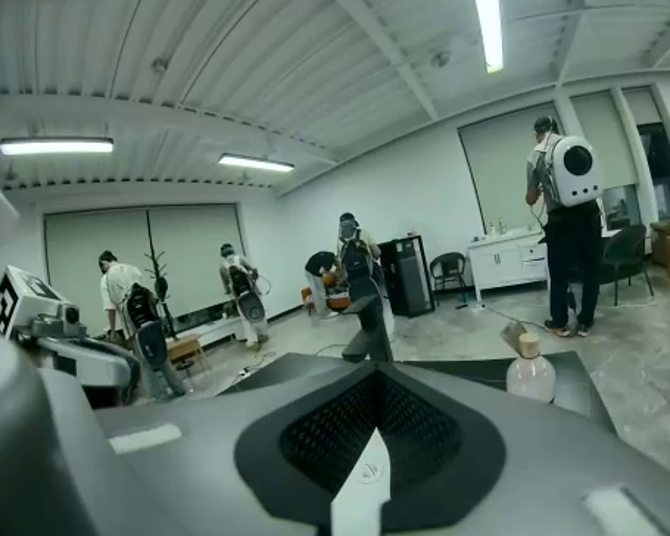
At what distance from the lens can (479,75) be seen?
1815 mm

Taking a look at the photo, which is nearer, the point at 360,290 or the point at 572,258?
the point at 572,258

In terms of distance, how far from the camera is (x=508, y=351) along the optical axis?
4.258 ft

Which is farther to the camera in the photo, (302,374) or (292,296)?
(292,296)

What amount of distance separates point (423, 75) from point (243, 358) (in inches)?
161.43

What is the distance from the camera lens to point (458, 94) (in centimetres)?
224.9

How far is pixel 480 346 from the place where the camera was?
1.518 meters

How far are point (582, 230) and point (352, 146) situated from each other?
137.98 inches

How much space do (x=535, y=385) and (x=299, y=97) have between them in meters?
2.920

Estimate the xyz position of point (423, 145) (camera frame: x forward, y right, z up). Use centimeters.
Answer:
(300.7, 131.8, 194.5)

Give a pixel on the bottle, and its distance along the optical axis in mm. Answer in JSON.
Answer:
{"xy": [532, 373], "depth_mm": 218}

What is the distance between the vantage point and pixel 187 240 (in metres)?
3.750

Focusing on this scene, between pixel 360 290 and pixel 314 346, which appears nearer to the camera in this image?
pixel 360 290

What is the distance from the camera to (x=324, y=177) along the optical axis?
13.868ft

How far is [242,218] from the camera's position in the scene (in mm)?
4419

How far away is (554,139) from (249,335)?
4.052 m

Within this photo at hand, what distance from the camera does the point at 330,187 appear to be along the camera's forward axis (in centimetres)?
417.6

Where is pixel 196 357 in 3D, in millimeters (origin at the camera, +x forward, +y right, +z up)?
(2941, -1991, -1243)
